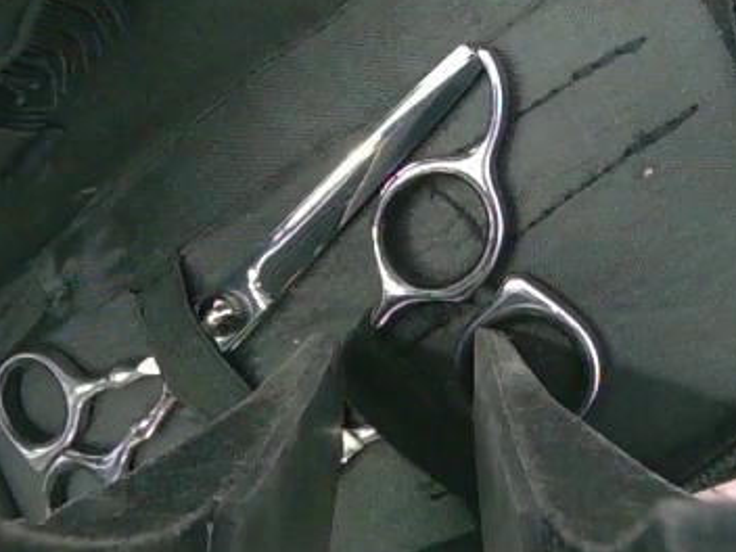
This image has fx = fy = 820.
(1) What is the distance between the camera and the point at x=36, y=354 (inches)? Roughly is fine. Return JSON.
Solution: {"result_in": 8}
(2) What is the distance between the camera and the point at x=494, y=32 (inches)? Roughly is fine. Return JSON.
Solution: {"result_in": 6}
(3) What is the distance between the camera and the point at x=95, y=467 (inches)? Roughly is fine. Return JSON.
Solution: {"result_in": 8}
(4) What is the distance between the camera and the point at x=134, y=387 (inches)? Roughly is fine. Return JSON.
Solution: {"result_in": 8}
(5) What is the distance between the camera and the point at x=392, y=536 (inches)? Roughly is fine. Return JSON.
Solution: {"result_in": 7}
